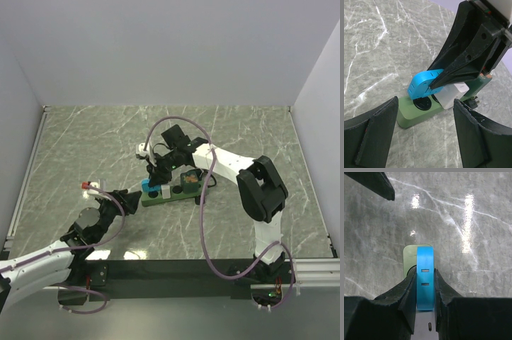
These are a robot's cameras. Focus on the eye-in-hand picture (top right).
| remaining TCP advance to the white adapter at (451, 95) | 5.7 centimeters |
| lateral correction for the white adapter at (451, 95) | Right |
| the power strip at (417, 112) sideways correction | Left: 1.8 centimeters |
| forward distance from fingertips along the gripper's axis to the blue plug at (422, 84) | 4.9 centimeters |
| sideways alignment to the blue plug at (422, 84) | Left: 0.7 centimeters |
